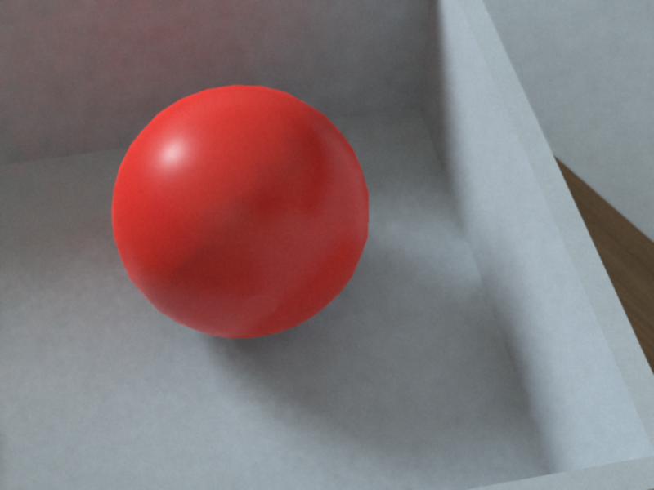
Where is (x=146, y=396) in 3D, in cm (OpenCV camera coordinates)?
(-5.4, 4.5, 31.2)

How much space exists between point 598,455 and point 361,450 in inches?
2.87

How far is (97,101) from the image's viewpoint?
35.9 cm

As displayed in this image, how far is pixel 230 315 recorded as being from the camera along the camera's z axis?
0.948 feet

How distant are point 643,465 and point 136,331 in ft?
0.551

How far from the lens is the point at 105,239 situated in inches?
13.82

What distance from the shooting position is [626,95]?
1539 mm

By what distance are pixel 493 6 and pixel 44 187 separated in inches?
55.27

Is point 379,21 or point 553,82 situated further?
point 553,82

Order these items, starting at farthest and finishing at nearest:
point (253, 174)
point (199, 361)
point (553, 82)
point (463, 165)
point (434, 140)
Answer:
point (553, 82) > point (434, 140) > point (463, 165) > point (199, 361) > point (253, 174)

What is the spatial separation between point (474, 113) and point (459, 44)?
0.023 meters

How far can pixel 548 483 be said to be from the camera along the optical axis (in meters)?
0.216

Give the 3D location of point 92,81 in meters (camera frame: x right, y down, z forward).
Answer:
(-0.079, -0.055, 0.352)

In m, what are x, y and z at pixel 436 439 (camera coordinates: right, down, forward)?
(0.032, 0.057, 0.303)

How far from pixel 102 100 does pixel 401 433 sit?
154 millimetres

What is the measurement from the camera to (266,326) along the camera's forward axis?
0.297 m

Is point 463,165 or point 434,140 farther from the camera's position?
point 434,140

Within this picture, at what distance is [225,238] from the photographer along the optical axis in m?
0.272

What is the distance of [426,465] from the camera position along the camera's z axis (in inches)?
11.72

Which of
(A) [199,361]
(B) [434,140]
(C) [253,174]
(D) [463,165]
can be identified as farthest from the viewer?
(B) [434,140]

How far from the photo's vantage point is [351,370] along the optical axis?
0.318m

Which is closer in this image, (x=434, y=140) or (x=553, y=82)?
(x=434, y=140)

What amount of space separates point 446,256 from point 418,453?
74mm
